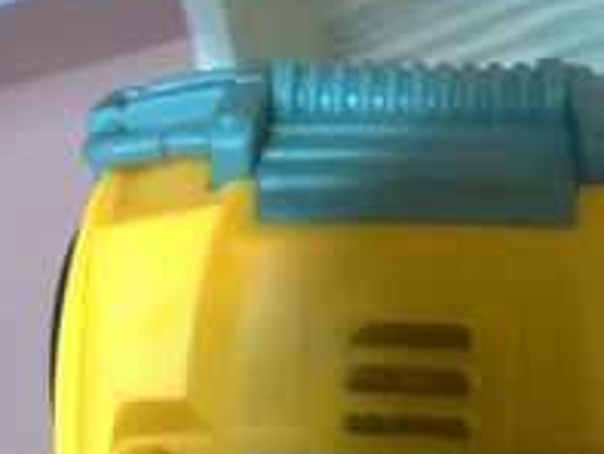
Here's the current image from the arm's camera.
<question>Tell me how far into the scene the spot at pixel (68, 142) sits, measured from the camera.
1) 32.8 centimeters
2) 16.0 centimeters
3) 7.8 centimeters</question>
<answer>1</answer>
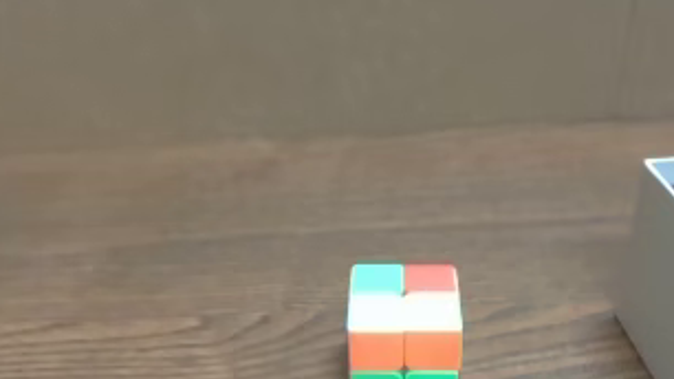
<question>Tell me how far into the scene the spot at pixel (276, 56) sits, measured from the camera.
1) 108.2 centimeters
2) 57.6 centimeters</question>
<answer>2</answer>
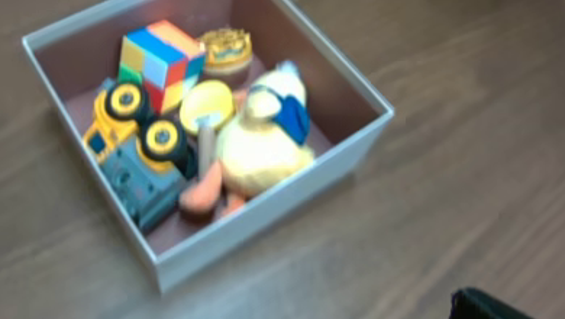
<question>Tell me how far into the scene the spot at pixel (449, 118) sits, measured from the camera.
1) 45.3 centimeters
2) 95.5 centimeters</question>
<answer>1</answer>
